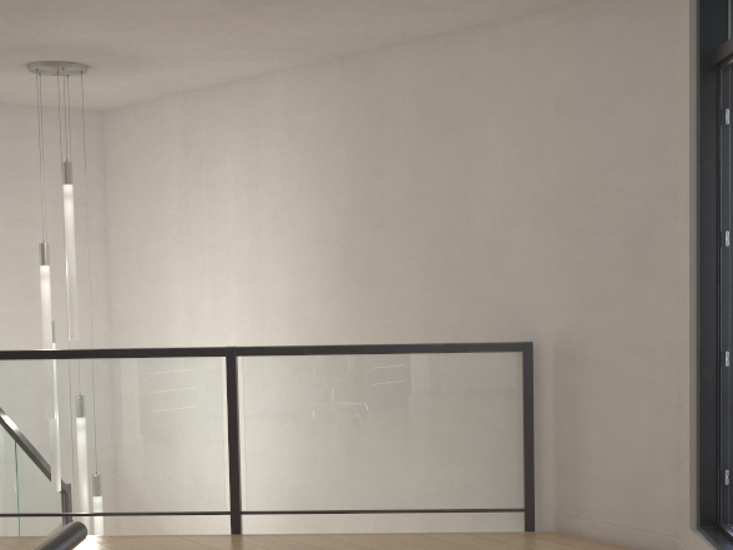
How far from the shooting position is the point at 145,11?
560cm

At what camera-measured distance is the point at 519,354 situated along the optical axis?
5.91 m

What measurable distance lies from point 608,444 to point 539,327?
72 cm

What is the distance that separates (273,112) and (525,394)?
9.30ft

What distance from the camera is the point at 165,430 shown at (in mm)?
5876

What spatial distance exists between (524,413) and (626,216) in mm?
1156

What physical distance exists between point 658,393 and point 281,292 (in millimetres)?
2997

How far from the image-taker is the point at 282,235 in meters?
7.44

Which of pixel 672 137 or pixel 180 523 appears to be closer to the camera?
pixel 672 137

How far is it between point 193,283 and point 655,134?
4072 mm

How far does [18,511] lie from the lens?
19.5 feet

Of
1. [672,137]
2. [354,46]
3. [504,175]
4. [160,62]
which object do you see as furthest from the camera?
[160,62]

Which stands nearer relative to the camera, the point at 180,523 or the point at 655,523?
the point at 655,523

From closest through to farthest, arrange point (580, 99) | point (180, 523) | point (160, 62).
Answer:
point (580, 99) < point (160, 62) < point (180, 523)

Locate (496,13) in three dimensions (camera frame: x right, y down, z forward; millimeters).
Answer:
(671, -1344, 5756)

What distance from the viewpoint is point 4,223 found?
8.64 m

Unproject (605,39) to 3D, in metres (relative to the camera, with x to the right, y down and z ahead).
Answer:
(1.17, -1.15, 5.46)

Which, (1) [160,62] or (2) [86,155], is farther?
(2) [86,155]

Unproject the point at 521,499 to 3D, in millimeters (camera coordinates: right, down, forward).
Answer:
(841, 1215, 5920)

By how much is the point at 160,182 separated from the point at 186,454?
10.6 ft

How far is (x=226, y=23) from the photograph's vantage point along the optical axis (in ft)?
19.3

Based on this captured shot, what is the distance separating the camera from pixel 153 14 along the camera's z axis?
5664mm

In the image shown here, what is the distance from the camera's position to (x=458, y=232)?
6.23 metres
